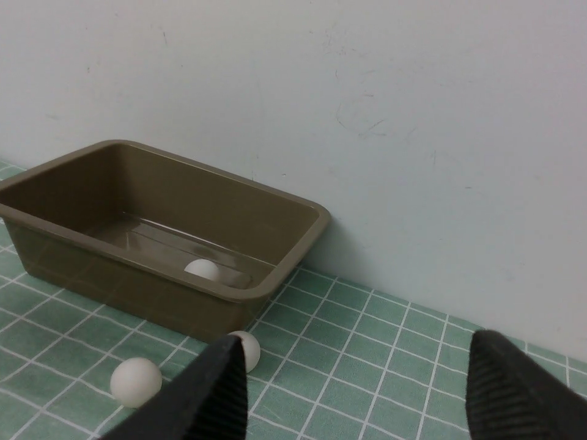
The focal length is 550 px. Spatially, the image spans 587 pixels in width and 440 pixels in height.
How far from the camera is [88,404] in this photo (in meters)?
0.476

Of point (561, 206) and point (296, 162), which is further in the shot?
point (296, 162)

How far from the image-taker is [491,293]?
62.9 centimetres

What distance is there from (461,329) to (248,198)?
29.9 cm

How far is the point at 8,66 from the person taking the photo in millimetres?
760

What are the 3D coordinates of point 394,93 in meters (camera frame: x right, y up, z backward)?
(0.105, 0.132, -0.574)

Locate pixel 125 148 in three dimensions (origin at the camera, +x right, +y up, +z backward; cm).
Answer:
(-20.7, 8.8, -71.4)

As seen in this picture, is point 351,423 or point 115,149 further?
point 115,149

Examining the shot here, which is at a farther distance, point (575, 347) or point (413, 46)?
point (575, 347)

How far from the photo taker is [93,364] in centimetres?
51.7

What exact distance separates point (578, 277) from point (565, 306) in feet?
0.134

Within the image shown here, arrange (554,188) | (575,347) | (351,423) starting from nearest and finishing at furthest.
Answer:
(351,423) < (554,188) < (575,347)

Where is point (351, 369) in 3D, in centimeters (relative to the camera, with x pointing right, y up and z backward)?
(5.8, -15.1, -55.3)

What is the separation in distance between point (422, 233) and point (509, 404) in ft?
1.810

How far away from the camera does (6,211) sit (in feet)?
1.827

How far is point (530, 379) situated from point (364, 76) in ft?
1.711

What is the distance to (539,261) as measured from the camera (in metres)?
0.590

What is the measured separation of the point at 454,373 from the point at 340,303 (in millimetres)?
153

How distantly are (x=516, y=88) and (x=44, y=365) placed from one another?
1.654ft

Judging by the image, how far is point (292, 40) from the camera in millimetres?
593

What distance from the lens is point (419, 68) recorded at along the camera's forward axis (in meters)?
0.552

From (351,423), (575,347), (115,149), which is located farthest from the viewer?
(115,149)

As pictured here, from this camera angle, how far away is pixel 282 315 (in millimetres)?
616
